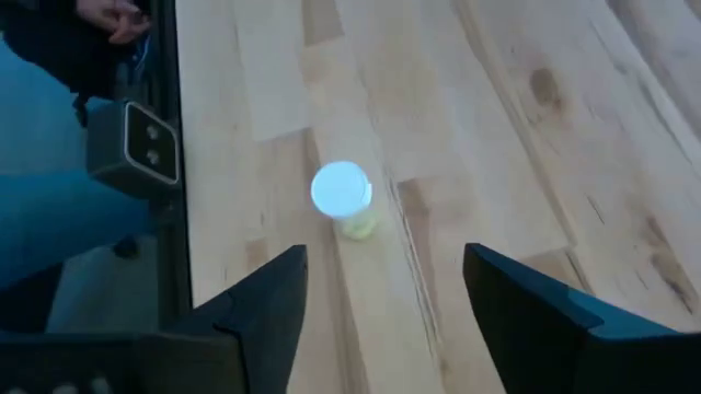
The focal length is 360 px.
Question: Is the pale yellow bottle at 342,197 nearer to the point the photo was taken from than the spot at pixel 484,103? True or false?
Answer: True

